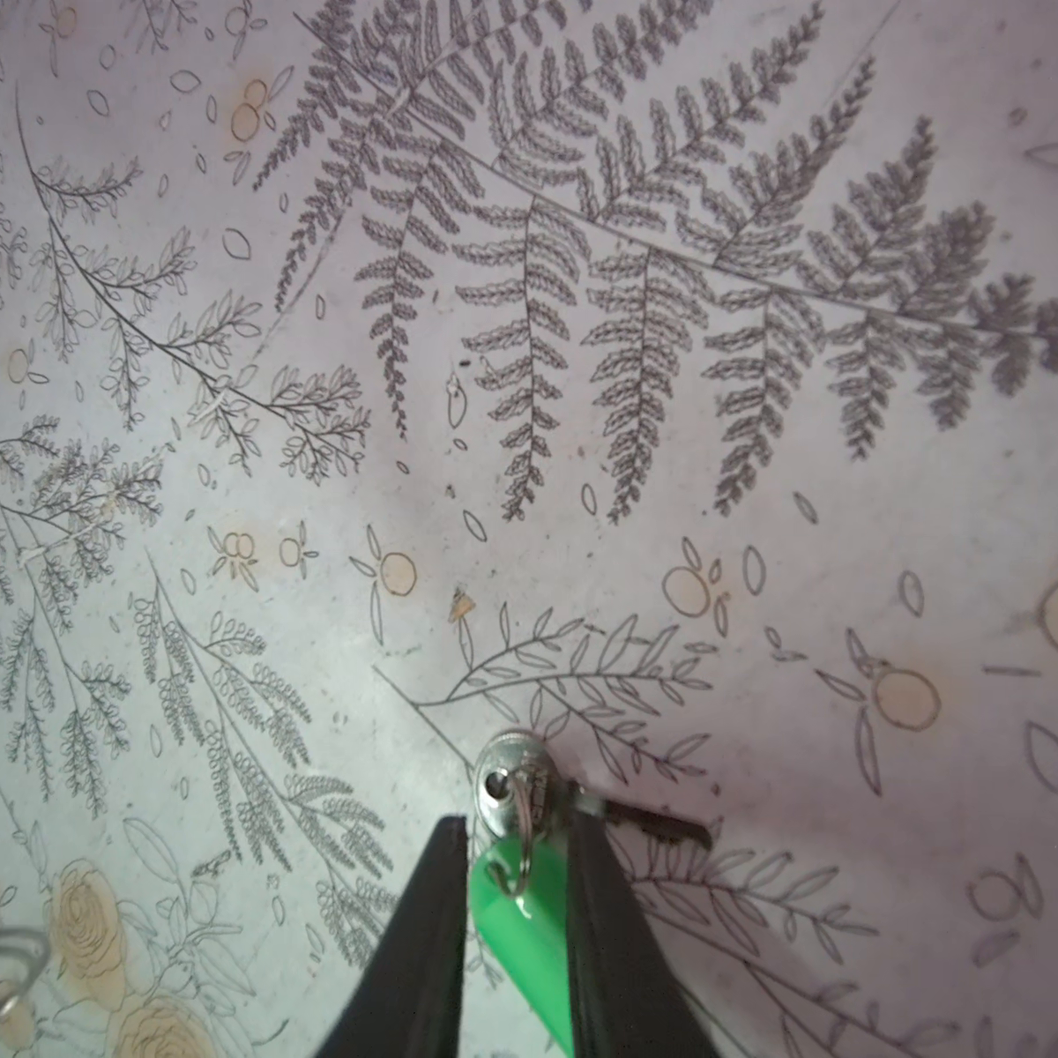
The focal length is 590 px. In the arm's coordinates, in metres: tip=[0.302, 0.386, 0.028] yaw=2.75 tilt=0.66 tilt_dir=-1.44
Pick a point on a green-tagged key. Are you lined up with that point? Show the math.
Green-tagged key: pixel (527, 907)
Going straight down, the gripper lands at: (528, 830)
Offset right in the picture ≈ 0.000 m
Offset up in the picture ≈ -0.012 m
Picture right, in the arm's axes = (cos(yaw), sin(yaw)) = (cos(2.75), sin(2.75)) = (-0.924, 0.382)
Picture up, in the arm's axes = (-sin(yaw), cos(yaw)) = (-0.382, -0.924)
Move = offset right × picture right + offset up × picture up = 0.000 × (-0.924, 0.382) + (-0.012) × (-0.382, -0.924) = (0.005, 0.011) m
New position = tip + move = (0.302, 0.386) + (0.005, 0.011) = (0.307, 0.397) m
Distance to move = √(0.005² + 0.011²) = 0.012 m
Lined up (within 0.02 m)? 0.012 < 0.02, so yes
